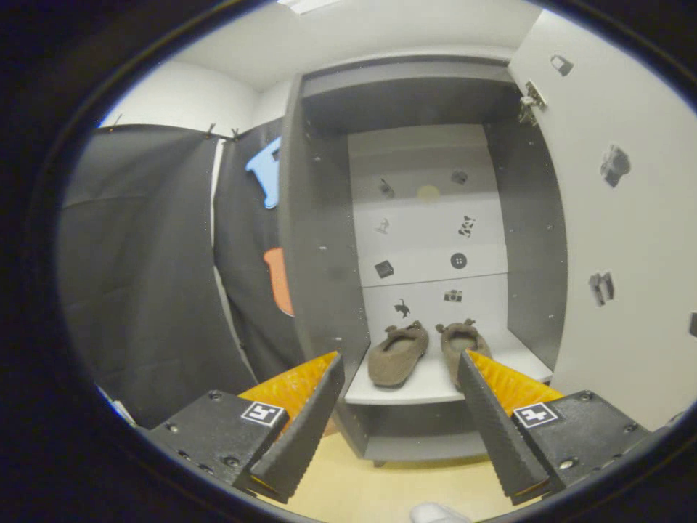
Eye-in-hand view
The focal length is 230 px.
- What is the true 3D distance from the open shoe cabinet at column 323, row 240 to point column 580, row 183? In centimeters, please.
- 37.1 centimeters
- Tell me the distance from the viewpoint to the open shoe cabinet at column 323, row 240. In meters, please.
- 0.369 meters
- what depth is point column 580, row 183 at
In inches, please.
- 5.7 inches
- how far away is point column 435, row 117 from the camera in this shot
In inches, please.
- 16.8 inches
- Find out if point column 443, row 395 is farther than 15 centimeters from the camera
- yes
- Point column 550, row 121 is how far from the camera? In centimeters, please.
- 15.6 centimeters
